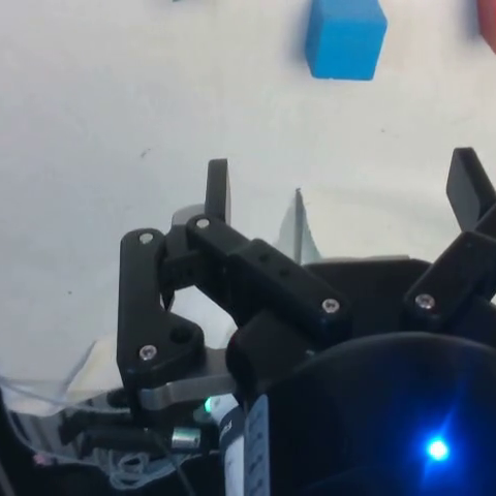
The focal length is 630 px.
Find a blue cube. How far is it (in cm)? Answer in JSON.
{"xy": [345, 28], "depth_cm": 47.1}
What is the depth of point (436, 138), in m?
0.607
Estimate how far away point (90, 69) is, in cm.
53.2
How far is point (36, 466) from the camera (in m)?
0.996
